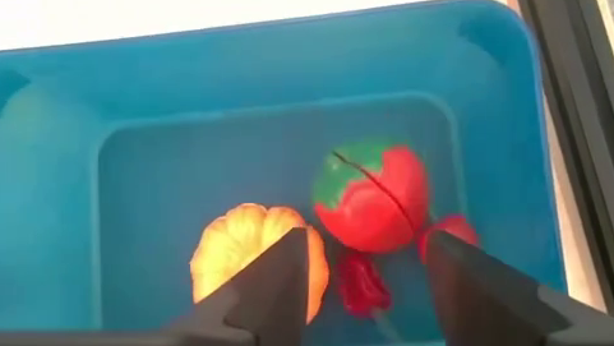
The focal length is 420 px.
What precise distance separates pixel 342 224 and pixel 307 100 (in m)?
0.066

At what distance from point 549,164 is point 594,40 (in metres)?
0.092

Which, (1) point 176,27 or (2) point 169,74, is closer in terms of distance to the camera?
(2) point 169,74

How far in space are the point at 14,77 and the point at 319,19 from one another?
0.109 m

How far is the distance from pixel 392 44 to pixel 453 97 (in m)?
0.041

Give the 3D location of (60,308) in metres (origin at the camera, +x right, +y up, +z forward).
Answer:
(-0.100, -0.055, 0.169)

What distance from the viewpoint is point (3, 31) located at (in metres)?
0.213

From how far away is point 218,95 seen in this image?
0.182m

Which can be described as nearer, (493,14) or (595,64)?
(493,14)

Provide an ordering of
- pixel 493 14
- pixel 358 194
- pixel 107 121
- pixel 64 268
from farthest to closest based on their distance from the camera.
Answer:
1. pixel 107 121
2. pixel 64 268
3. pixel 358 194
4. pixel 493 14

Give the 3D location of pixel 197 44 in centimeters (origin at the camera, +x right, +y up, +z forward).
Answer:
(-3.7, 4.4, 14.4)

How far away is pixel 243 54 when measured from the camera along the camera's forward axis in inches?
6.04

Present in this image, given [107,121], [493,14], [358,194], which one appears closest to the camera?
[493,14]

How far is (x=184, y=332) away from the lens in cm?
5.7

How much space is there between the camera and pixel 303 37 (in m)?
0.145

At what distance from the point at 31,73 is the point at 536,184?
172 mm

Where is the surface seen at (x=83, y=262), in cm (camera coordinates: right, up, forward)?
(-10.0, -4.0, 18.7)

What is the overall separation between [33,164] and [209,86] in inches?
2.95

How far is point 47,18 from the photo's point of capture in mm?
212

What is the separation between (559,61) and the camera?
0.169m

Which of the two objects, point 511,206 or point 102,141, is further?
point 102,141

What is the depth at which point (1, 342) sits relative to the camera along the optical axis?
3.5 cm

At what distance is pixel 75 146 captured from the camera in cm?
18.7
